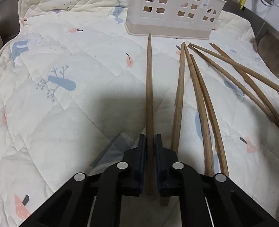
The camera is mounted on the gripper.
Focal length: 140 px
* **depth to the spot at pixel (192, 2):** 17.0 cm
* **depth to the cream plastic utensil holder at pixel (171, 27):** 21.4 cm
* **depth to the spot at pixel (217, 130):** 13.7 cm
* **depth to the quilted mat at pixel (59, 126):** 12.3 cm
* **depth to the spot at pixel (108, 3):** 23.1 cm
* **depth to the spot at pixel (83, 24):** 22.2 cm
